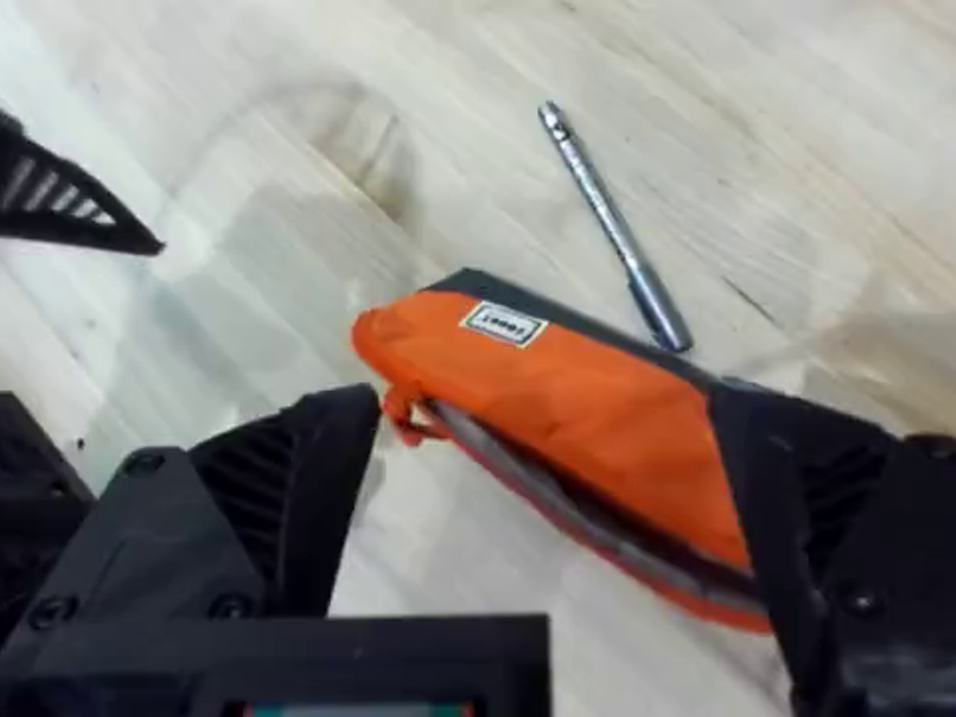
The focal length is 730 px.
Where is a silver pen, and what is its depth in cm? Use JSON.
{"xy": [614, 228], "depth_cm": 35.5}
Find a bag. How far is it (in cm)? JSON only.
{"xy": [570, 431], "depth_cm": 27.5}
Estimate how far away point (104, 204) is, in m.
0.254
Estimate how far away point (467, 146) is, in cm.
39.1
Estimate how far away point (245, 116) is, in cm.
44.6
